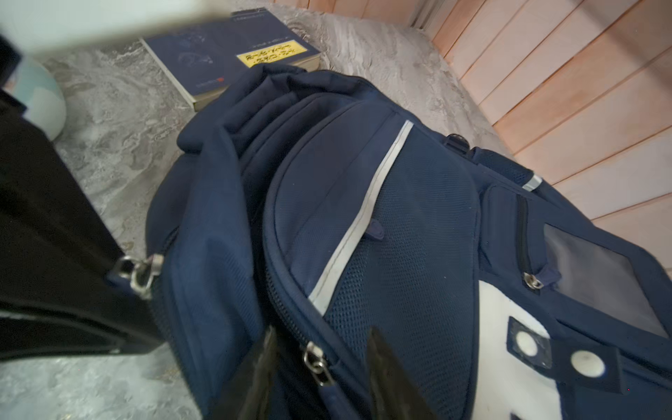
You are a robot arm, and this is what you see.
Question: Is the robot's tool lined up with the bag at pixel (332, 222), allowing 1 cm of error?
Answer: no

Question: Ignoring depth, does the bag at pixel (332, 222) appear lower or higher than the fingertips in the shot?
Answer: higher

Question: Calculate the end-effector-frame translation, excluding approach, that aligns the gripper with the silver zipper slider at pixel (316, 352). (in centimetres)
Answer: left 0.0, down 0.3

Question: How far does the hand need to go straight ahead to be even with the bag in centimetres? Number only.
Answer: 4.7

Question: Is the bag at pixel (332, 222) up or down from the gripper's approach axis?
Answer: up

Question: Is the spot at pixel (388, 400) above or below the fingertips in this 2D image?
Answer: below

